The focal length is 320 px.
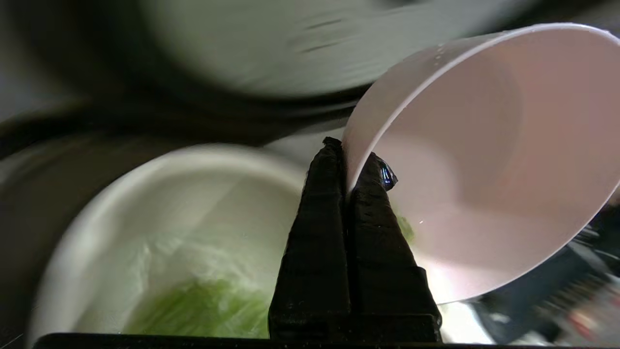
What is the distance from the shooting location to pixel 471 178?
0.182 metres

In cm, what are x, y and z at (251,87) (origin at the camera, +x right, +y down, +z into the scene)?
(-3.8, -6.0, 20.6)

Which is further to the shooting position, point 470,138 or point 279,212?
point 279,212

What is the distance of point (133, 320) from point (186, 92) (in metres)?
0.150

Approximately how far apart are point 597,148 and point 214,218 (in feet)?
0.773

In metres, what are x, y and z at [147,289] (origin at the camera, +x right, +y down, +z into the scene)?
(-0.114, 0.076, 0.221)

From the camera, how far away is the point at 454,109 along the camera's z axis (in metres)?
0.159

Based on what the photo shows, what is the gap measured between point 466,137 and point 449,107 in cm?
2.3

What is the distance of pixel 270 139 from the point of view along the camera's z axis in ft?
0.855

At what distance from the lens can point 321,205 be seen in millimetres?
98

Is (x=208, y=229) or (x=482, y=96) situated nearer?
(x=482, y=96)

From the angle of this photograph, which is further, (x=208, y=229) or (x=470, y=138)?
(x=208, y=229)

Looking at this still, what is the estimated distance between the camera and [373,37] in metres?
0.189

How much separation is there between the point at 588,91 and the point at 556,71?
0.055ft

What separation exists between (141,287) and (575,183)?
265 mm

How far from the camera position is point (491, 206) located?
0.182 m

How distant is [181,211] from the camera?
0.220 metres

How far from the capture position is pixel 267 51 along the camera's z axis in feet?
0.574

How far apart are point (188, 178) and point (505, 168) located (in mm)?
189

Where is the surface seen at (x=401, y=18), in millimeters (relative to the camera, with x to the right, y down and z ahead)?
(51, -91, 177)

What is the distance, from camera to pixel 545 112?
152 mm
